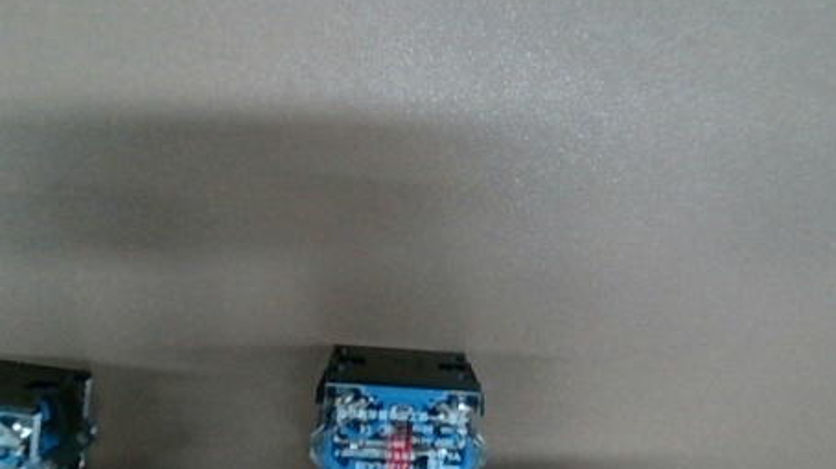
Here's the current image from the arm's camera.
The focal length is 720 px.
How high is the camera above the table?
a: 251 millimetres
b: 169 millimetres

b

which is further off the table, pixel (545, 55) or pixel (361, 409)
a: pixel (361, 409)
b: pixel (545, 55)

a

